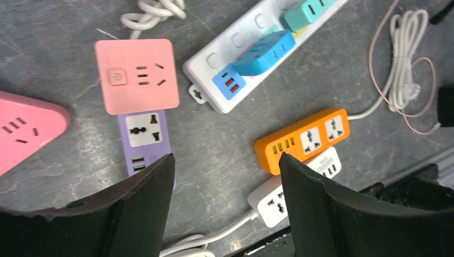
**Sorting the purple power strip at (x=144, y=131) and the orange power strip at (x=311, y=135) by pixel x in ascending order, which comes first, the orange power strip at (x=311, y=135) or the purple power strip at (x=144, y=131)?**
the purple power strip

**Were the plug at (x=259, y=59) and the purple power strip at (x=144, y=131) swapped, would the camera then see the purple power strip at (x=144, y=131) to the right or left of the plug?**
right

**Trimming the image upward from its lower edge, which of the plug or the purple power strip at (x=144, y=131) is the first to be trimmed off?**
the purple power strip

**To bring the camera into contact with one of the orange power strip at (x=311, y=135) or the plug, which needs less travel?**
the plug

